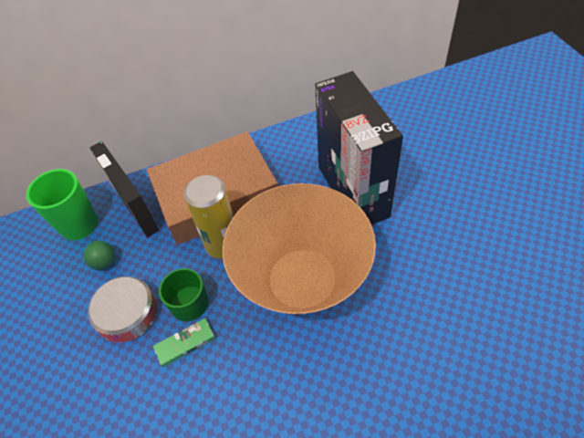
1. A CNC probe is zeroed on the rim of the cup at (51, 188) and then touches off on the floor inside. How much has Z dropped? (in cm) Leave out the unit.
8.9
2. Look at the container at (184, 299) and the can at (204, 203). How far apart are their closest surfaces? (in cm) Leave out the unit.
4.6
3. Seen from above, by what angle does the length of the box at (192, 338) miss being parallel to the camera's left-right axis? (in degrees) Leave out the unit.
30
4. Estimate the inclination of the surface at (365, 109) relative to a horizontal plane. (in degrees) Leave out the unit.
0
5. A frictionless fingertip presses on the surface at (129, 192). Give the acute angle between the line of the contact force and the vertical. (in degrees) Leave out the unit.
0
